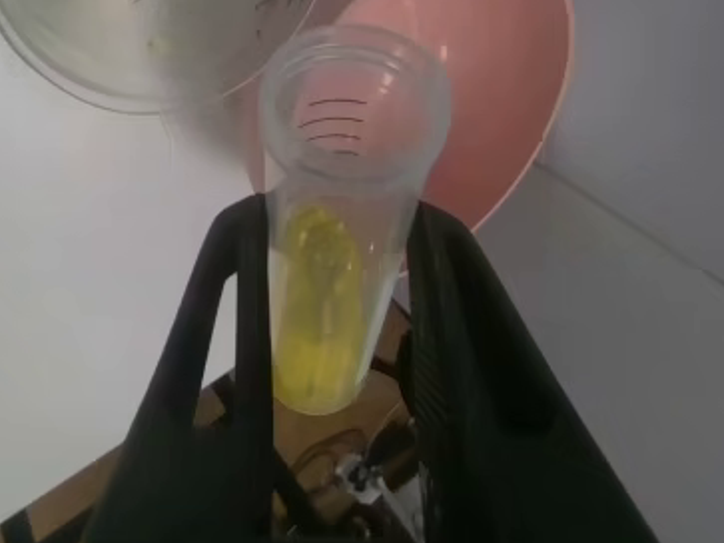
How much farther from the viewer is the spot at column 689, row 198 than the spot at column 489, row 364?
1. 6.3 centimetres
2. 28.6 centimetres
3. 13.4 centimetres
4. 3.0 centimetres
2. 28.6 centimetres

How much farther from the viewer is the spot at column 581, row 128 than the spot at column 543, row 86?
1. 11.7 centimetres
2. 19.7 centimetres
1. 11.7 centimetres

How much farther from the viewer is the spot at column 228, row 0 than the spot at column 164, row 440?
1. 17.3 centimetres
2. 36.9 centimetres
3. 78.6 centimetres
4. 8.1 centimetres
1. 17.3 centimetres

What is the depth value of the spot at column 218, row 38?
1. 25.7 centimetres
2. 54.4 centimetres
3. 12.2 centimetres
1. 25.7 centimetres

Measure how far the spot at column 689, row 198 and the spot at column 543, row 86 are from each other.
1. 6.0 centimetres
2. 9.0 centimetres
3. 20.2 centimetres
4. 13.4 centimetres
4. 13.4 centimetres

